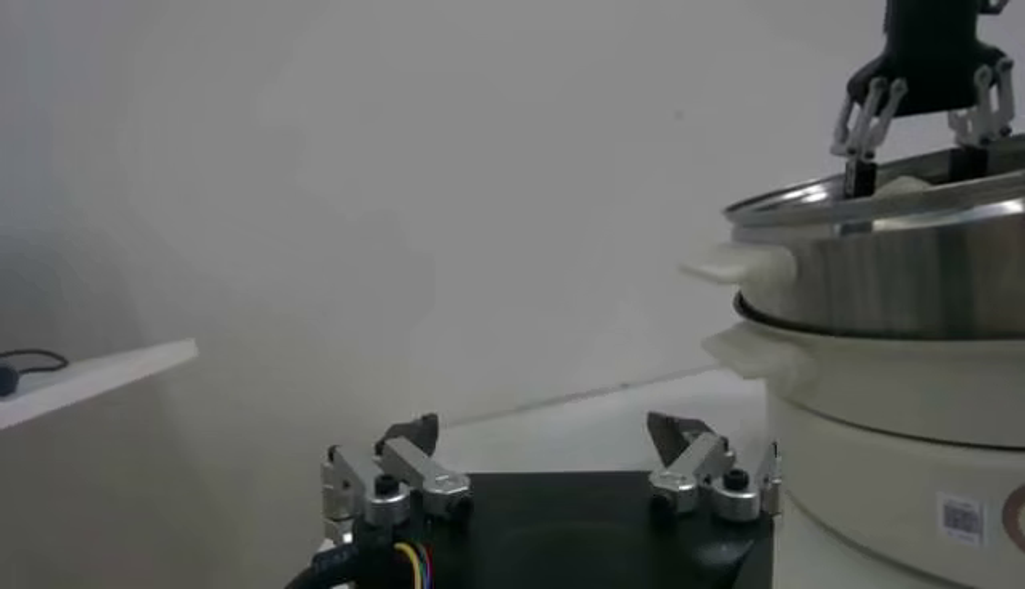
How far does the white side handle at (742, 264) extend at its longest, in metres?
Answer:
0.075 meters.
